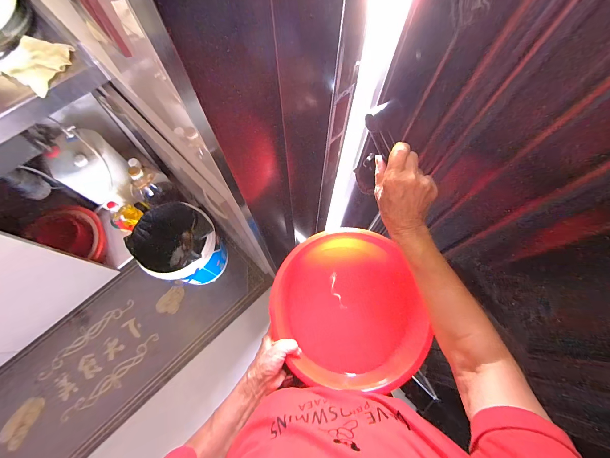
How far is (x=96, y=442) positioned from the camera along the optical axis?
1.134m

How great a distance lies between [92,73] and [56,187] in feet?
2.376

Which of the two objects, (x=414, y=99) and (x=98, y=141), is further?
(x=98, y=141)

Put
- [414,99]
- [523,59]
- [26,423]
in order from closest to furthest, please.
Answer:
1. [523,59]
2. [414,99]
3. [26,423]

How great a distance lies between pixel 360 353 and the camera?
1.738ft

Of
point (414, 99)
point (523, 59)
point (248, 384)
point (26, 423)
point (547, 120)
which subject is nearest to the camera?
point (523, 59)

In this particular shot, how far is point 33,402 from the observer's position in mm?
1127

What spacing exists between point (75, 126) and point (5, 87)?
405mm

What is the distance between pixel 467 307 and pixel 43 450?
1768 mm

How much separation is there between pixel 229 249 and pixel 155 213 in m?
0.388

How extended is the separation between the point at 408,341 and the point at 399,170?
0.327m

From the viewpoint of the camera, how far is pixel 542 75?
0.256m

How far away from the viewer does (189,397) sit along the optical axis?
1.213 meters

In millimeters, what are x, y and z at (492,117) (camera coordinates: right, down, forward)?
(211, -126, 309)

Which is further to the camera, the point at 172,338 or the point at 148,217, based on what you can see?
the point at 172,338

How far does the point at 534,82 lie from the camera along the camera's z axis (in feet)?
0.863

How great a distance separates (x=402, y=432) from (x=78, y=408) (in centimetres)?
153.6

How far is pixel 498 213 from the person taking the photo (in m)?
0.453

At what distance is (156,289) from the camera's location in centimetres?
129.4

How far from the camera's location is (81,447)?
3.677 ft

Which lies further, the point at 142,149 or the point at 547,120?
the point at 142,149

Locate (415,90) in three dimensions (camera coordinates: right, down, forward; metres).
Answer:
(0.138, -0.174, 0.343)

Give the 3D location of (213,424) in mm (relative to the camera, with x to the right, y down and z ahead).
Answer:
(-126, 268, 375)
